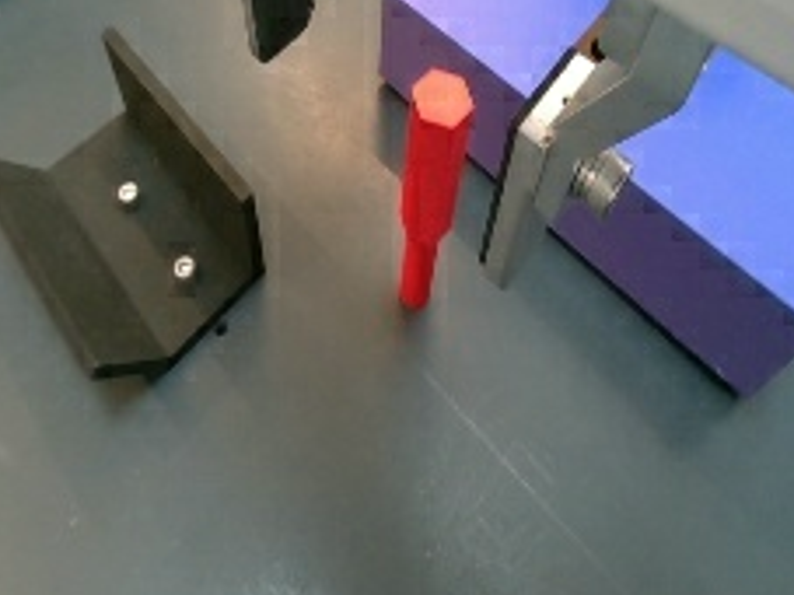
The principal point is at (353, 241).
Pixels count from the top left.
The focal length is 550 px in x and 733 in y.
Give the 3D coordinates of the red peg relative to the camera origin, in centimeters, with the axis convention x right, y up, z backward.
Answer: (2.9, 3.0, -18.7)
